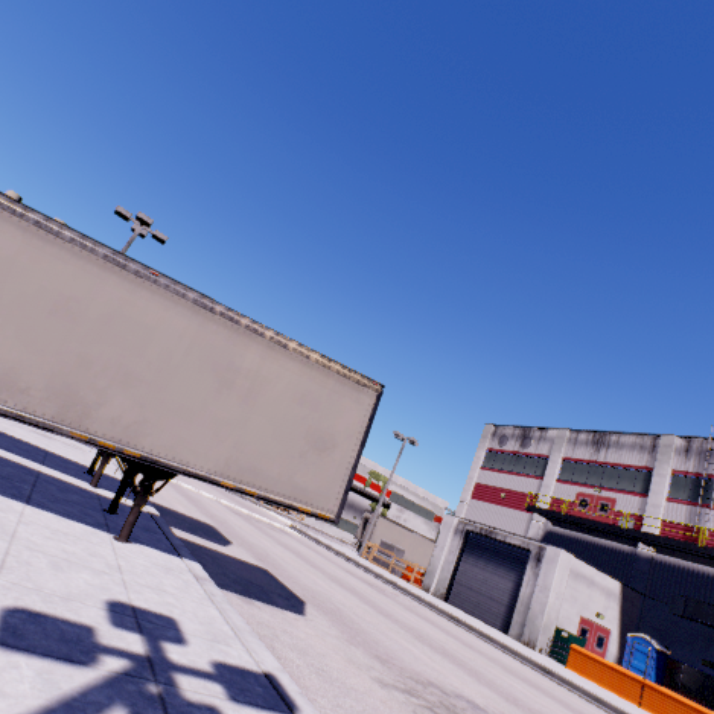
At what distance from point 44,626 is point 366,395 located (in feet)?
21.8

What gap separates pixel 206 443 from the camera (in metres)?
8.23

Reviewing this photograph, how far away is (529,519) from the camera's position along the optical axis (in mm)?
36888

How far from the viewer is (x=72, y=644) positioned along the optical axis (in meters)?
3.76

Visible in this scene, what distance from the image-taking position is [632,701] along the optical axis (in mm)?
19328

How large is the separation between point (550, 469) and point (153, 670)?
3782cm

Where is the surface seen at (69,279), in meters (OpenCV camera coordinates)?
(-4.30, -1.16, 7.40)

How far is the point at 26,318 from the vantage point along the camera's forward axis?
7.10m

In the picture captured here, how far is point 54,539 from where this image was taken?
6211 millimetres

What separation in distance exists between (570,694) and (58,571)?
56.0 ft

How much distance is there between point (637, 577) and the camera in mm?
28755

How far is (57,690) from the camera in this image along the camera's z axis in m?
3.11

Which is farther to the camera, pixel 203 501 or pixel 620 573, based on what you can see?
pixel 620 573

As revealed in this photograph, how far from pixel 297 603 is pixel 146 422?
5516mm

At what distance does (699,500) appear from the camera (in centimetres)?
2802

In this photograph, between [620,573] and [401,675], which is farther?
[620,573]

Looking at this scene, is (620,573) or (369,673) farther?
(620,573)

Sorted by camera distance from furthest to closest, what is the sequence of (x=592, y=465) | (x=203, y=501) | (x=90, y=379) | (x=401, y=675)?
(x=592, y=465), (x=203, y=501), (x=401, y=675), (x=90, y=379)

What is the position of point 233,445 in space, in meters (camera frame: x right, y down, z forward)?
(-2.10, 1.52, 8.46)

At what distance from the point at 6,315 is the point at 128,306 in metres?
1.56

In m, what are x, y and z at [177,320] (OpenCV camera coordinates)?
(-2.96, -0.60, 8.13)

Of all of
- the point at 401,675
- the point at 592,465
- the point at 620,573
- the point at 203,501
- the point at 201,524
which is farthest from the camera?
the point at 592,465

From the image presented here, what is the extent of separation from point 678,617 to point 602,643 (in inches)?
175
